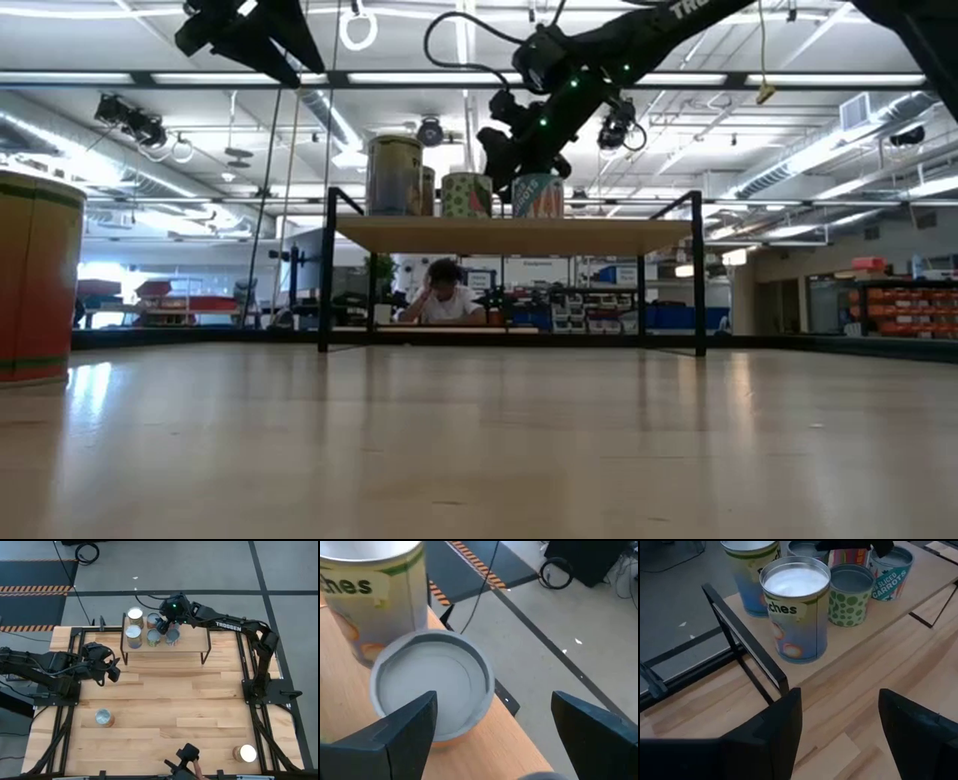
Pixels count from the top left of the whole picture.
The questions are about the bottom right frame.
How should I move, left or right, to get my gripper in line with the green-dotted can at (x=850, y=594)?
The answer is right.
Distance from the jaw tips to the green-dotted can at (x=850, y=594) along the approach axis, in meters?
Approximately 0.168m.
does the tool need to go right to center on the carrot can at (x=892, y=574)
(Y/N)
Y
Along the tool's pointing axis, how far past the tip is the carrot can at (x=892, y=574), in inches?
About 8.8in.
